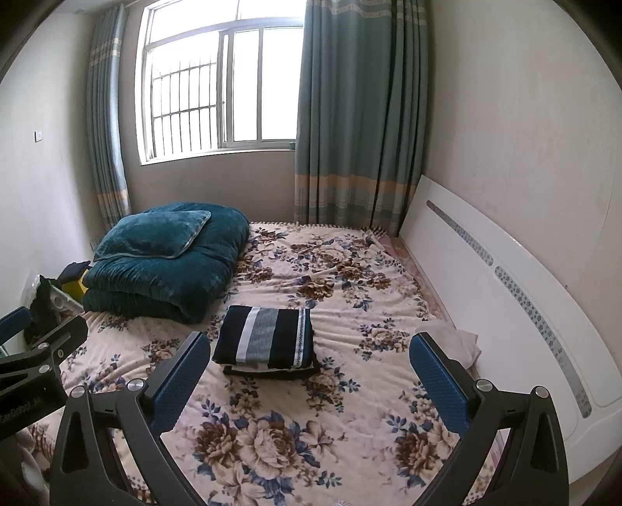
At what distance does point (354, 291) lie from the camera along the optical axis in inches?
42.62

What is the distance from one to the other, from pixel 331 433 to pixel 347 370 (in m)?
0.239

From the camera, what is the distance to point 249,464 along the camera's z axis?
461 millimetres

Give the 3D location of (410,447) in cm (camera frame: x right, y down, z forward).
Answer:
(28.6, 54.5, 51.1)

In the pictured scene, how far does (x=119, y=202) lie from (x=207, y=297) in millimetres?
1529

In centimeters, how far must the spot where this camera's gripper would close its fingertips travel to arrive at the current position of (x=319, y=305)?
88.3

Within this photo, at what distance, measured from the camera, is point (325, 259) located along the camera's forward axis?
1.272 meters

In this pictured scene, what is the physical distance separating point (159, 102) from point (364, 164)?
6.042 feet

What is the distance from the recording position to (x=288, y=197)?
68.46 inches

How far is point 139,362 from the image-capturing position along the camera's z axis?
655 mm

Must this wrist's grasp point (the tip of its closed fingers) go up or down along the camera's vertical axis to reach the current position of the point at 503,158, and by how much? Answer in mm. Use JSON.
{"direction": "up", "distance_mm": 496}

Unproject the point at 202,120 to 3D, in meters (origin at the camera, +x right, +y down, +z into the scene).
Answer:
(-0.919, -1.177, 1.544)

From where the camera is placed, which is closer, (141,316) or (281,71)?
(141,316)

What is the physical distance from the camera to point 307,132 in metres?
1.395

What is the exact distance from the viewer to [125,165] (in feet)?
4.847

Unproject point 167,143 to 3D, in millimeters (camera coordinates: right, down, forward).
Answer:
(-1292, -1066, 1615)

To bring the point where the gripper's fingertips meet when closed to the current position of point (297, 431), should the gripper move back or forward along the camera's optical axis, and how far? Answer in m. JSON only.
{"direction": "forward", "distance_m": 0.439}

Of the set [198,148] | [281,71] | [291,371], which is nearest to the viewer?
[291,371]

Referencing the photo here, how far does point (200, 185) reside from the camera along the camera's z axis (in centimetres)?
165.6

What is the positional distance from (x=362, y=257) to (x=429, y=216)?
50.5cm

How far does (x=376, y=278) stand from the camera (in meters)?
1.164

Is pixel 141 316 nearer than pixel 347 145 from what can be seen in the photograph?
Yes

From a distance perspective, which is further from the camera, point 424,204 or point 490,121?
point 424,204

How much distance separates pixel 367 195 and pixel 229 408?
61.15 inches

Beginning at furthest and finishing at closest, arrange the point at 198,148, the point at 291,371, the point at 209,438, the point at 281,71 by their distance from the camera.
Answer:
the point at 198,148, the point at 281,71, the point at 291,371, the point at 209,438

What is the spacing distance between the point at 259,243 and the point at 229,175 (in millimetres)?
678

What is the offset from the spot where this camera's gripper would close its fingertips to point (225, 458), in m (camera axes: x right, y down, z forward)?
(-0.246, 0.498, 0.331)
